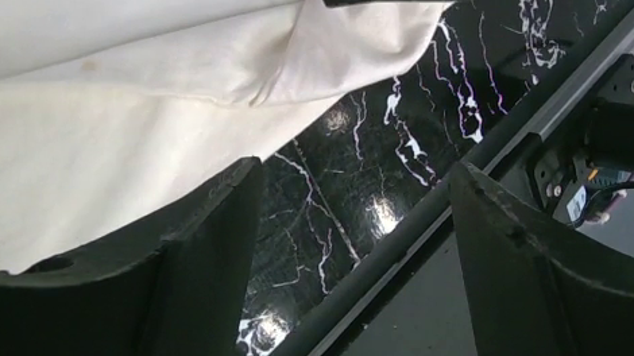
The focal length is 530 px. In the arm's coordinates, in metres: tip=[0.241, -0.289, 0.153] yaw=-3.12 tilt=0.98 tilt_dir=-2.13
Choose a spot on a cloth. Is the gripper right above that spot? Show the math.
Cloth: at (134, 35)
Going straight down, the gripper lands at: (178, 123)
Gap right in the picture ≈ -0.018 m
Gap up in the picture ≈ 0.041 m
Picture right, in the arm's axes = (cos(yaw), sin(yaw)) = (cos(-3.12), sin(-3.12)) = (-1.000, -0.022)
Picture up, in the arm's axes = (-sin(yaw), cos(yaw)) = (0.022, -1.000)
Move = gap right × picture right + gap up × picture up = -0.018 × (-1.000, -0.022) + 0.041 × (0.022, -1.000) = (0.019, -0.041) m
New position = tip + move = (0.241, -0.289) + (0.019, -0.041) = (0.260, -0.330) m
Distance to move = √(0.019² + (-0.041)²) = 0.045 m
Lined up (within 0.02 m)? 0.045 ≥ 0.02, so no
